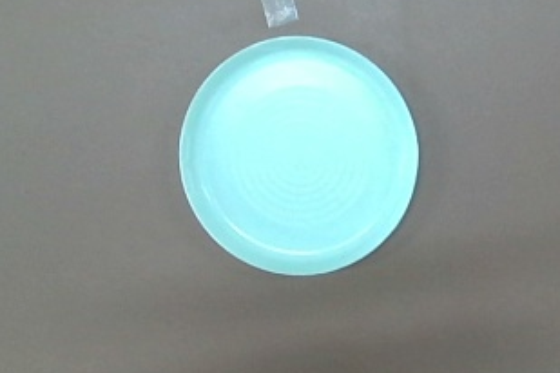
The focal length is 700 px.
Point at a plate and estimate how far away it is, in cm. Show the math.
Position in the image: (299, 140)
Opposite edges: (180, 155), (417, 155)
Apparent span = 417 − 180 = 237 px
Real span ≈ 18.0 cm
Distance from the camera = focal length × real span ÷ apparent span = 700 × 18.0 ÷ 237 = 53.2 cm
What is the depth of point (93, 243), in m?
0.566
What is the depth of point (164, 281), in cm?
57.1
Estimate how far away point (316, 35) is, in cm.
54.0
